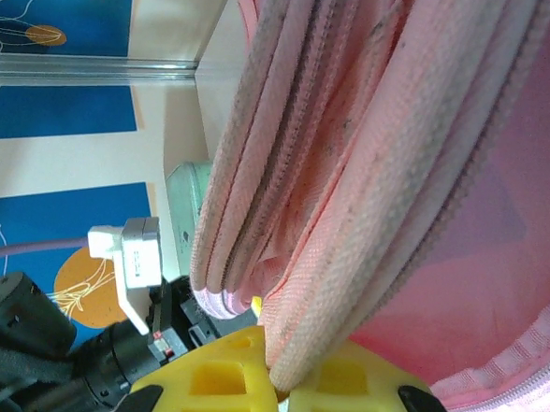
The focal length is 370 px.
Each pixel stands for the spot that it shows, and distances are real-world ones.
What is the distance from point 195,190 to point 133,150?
0.276m

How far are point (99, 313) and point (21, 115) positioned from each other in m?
0.398

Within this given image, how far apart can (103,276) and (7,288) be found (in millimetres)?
493

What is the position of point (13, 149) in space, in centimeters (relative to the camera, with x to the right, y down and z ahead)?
(-47.9, -10.5, 66.8)

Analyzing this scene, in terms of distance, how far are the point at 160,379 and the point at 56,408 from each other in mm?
253

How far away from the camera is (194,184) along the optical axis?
0.557m

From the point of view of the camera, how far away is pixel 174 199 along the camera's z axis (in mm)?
674

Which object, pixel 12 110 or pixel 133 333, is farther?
pixel 12 110

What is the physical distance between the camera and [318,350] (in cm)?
6.1

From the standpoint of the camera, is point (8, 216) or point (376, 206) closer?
point (376, 206)

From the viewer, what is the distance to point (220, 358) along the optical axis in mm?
72

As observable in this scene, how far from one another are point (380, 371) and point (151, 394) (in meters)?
0.041

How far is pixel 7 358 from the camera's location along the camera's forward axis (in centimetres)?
22.4

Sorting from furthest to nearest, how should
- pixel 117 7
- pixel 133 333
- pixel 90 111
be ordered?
pixel 90 111 → pixel 117 7 → pixel 133 333

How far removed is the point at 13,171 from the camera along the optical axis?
0.664m

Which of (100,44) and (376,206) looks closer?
(376,206)

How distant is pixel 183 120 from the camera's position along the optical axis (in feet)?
2.633

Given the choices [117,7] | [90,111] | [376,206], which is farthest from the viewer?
[90,111]

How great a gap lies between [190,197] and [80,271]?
29.4cm

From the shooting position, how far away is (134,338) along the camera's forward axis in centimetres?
26.1

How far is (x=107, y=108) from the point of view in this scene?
74.4cm

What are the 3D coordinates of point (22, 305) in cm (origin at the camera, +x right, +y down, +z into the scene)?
(-16.0, 6.4, 23.0)

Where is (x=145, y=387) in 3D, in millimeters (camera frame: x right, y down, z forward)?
(-22, 31, 62)
